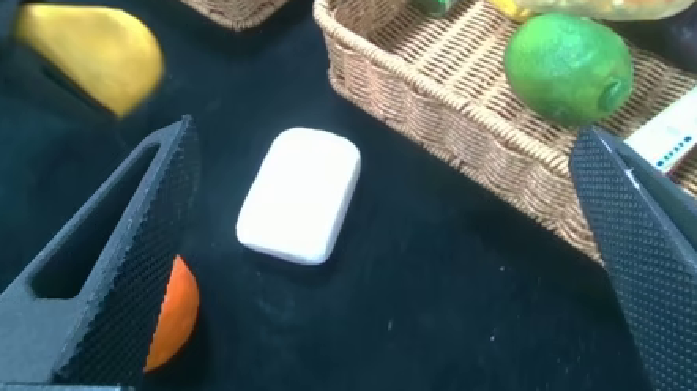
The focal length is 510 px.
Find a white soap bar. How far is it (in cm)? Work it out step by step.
Location: (295, 205)
Edge pixels: (278, 256), (320, 131)
Apparent size = √((320 - 278)² + (256 - 131)²) = 132 px
Real size ≈ 8.7 cm
Distance = focal length × real size / apparent size = 510 × 8.7 / 132 = 33.6 cm
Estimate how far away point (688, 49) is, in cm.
32.8
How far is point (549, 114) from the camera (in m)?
0.311
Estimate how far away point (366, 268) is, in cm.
30.9
